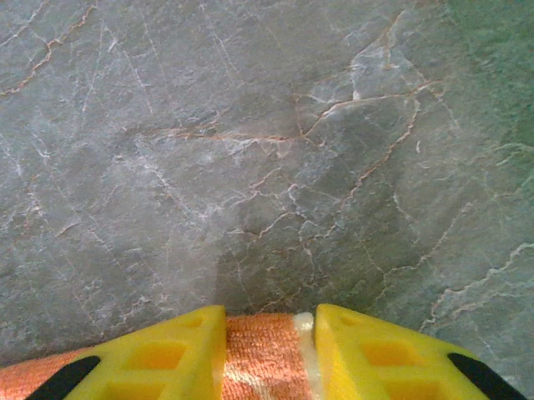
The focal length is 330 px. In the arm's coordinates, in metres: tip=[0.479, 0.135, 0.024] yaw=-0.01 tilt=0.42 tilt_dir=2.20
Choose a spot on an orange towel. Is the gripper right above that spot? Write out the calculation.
Orange towel: at (264, 368)
Going straight down, the gripper lands at: (272, 318)
Offset right in the image: about -0.001 m
Offset up in the image: about -0.013 m
Image right, in the arm's axes = (cos(yaw), sin(yaw)) = (cos(-0.01), sin(-0.01)) = (1.000, -0.010)
Image up, in the arm's axes = (-sin(yaw), cos(yaw)) = (0.010, 1.000)
Move = offset right * image right + offset up * image up = -0.001 * (1.000, -0.010) + (-0.013) * (0.010, 1.000) = (-0.001, -0.013) m
New position = tip + move = (0.479, 0.135) + (-0.001, -0.013) = (0.478, 0.122) m
Length of the move = sqrt((-0.001)^2 + (-0.013)^2) = 0.013 m
Lined up (within 0.02 m)? 0.013 < 0.02, so yes
